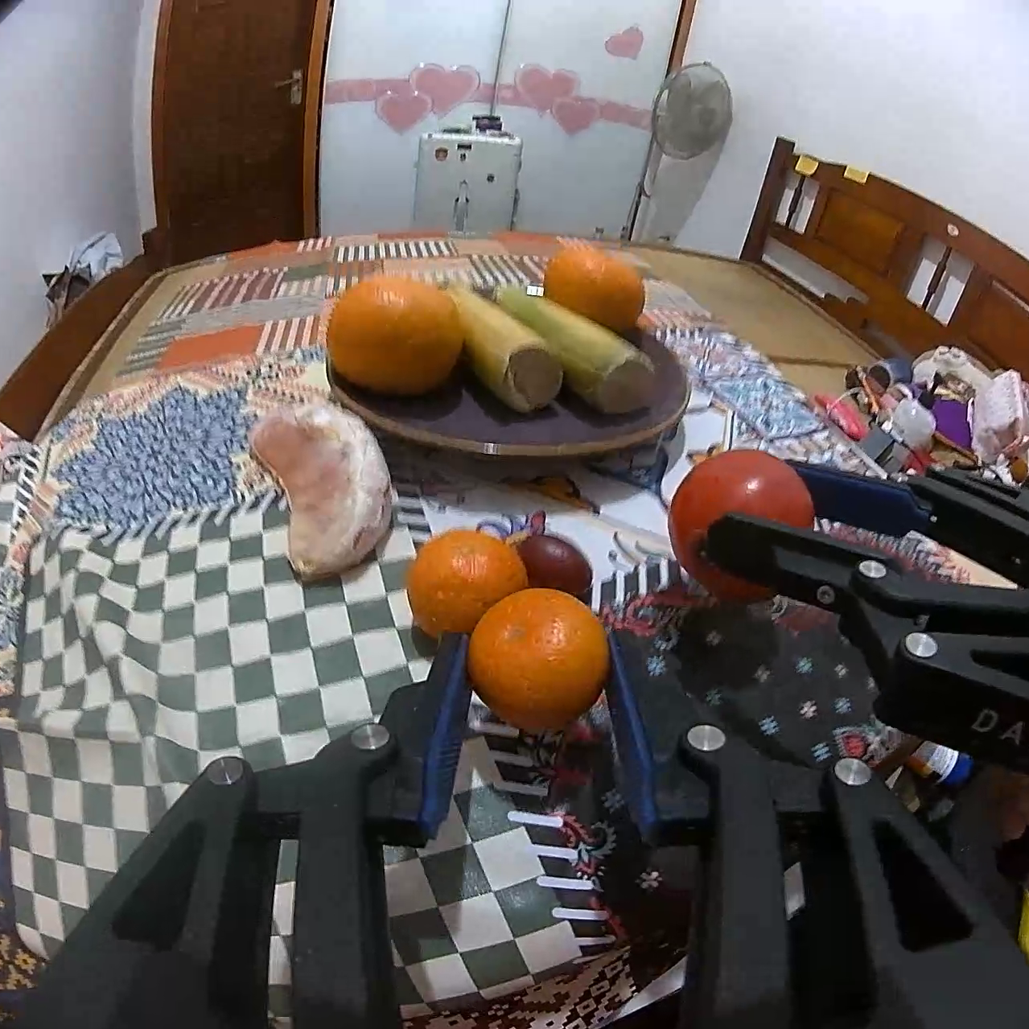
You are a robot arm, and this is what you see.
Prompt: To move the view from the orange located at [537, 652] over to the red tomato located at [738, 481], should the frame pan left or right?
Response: right

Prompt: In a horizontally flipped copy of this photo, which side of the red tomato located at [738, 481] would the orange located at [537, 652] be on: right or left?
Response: right

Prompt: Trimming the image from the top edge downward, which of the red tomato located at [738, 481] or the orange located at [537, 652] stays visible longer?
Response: the orange

